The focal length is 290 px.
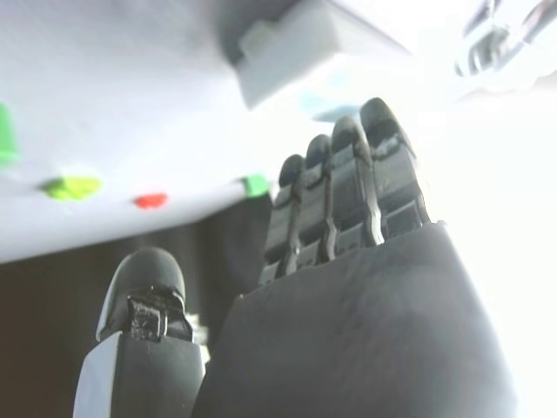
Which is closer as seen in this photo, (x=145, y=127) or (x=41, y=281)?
(x=145, y=127)

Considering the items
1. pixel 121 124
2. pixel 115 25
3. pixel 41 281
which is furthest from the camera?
pixel 41 281

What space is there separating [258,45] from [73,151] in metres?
0.16

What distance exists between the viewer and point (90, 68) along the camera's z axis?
136 millimetres

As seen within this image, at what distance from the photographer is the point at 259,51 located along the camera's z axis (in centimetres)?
15.7

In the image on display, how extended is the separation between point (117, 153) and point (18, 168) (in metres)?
0.06

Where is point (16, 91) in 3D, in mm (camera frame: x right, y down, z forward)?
(-133, -62, 131)

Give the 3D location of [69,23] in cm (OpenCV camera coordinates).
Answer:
(-8.9, -7.8, 10.8)

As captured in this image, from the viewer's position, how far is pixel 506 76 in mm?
228

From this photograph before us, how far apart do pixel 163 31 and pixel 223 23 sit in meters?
0.03

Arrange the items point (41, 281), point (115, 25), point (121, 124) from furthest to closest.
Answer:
point (41, 281)
point (121, 124)
point (115, 25)

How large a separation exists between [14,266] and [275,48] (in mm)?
600

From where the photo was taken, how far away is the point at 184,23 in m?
0.13

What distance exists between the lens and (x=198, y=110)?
8.42 inches

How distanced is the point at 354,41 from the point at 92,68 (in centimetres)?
13.0

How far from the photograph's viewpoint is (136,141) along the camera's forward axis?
22.7 centimetres

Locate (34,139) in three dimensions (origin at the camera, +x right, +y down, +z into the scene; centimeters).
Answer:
(-16.4, -5.1, 17.4)

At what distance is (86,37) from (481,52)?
0.912ft

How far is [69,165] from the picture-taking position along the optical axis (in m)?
0.23

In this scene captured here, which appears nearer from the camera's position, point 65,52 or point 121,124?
point 65,52

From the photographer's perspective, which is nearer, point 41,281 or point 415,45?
point 415,45

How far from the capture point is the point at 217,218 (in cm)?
75.4

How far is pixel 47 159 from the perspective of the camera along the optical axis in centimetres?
20.4
